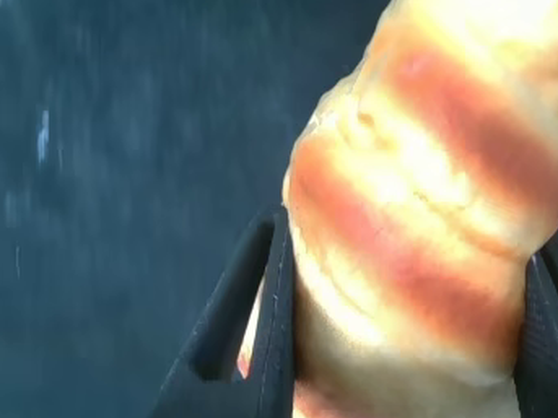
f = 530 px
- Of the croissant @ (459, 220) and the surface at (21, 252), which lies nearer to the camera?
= croissant @ (459, 220)
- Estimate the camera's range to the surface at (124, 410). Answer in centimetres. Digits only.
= 19.4
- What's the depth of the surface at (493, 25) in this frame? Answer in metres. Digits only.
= 0.079
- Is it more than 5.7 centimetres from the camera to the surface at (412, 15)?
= yes
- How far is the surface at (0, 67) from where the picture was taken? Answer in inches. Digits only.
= 5.5
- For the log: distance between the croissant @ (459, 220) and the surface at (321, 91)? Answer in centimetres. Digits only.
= 5.6
